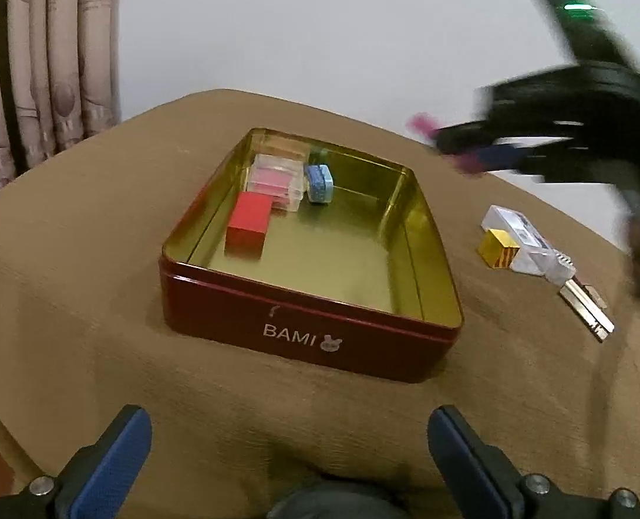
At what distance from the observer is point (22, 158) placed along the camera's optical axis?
0.580m

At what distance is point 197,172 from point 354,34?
422mm

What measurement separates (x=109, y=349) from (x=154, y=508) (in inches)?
6.81

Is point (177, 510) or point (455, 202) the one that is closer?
point (177, 510)

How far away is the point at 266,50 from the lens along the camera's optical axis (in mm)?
627

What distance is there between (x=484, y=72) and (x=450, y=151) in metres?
0.503

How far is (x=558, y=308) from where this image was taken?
0.342m

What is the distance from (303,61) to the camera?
626 millimetres

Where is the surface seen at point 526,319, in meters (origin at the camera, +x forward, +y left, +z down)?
(0.312, -0.205, 0.053)

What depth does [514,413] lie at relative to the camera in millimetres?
227

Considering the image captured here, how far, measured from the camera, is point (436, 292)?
0.811ft

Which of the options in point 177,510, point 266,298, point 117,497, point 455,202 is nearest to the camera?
point 117,497

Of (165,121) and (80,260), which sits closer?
(80,260)

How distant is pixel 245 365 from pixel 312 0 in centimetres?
63.9

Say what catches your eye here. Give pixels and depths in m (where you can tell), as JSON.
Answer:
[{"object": "red BAMI tin", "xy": [234, 314], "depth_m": 0.197}, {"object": "red block", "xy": [246, 228], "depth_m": 0.280}, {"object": "clear plastic box", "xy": [524, 238]}, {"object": "curtain", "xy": [45, 44], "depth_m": 0.504}, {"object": "key", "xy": [586, 308], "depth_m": 0.333}]

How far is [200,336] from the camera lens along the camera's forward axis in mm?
214

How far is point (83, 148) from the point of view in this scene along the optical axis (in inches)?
14.94

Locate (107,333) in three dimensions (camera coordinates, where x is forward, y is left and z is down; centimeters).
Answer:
(20.2, 13.7, 4.5)
